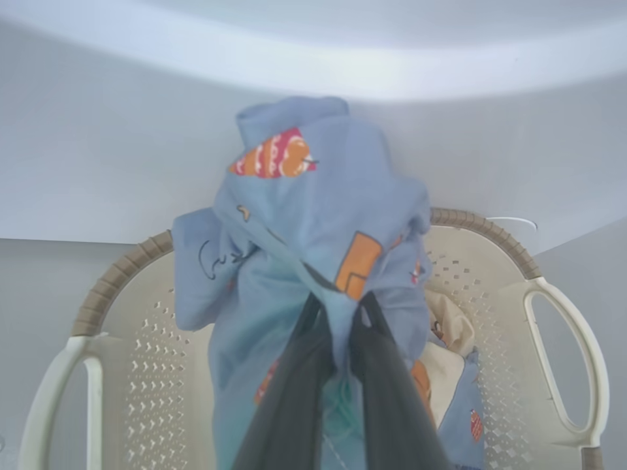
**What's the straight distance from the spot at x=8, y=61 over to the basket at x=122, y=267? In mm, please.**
98 millimeters.

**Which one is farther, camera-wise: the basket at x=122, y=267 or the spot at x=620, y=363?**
The spot at x=620, y=363.

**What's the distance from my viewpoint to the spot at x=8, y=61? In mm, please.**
132 millimeters.

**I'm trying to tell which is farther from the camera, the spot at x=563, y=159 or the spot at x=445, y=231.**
The spot at x=445, y=231.

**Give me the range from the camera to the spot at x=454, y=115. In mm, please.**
153 millimeters.

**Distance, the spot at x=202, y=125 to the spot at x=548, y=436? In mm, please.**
295 millimeters.

